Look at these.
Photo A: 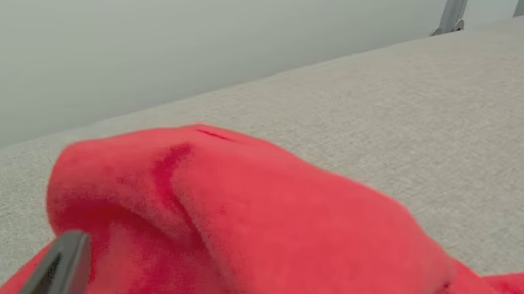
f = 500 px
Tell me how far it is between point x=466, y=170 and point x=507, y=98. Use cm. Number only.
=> 14
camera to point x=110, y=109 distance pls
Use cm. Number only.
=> 71
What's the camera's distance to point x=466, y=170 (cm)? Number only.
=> 34
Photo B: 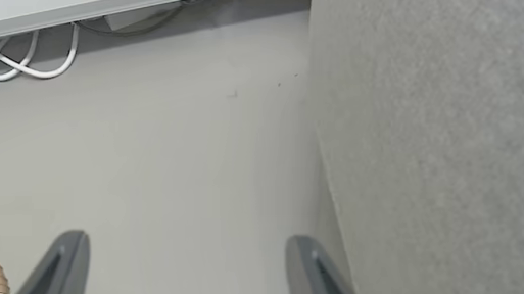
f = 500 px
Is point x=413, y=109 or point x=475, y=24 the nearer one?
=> point x=475, y=24
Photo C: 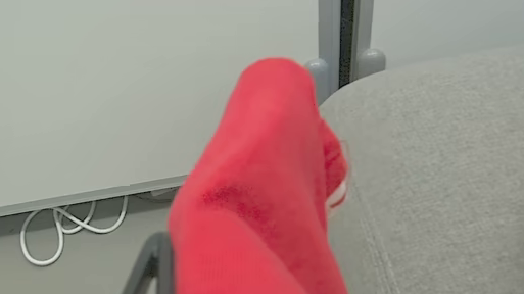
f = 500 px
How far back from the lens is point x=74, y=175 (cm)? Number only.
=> 78
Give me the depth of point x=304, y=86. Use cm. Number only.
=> 13
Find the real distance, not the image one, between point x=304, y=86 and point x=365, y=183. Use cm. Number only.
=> 24
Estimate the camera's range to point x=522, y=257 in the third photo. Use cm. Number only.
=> 27
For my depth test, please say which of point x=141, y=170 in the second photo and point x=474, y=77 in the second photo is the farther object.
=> point x=141, y=170 in the second photo
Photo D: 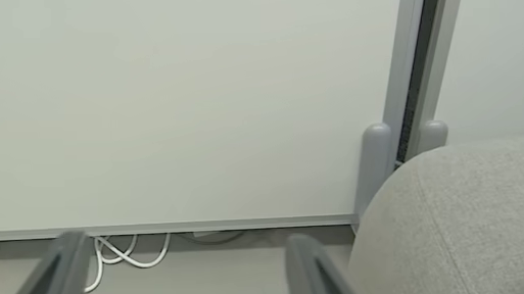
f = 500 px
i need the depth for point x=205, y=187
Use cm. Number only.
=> 79
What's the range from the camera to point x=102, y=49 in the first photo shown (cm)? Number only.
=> 67
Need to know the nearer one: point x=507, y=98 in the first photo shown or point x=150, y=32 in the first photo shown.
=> point x=507, y=98 in the first photo shown
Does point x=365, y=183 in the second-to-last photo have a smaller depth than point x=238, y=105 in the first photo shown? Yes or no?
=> yes
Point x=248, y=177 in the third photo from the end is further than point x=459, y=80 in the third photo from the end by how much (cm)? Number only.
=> 35
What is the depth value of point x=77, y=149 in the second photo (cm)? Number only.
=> 56
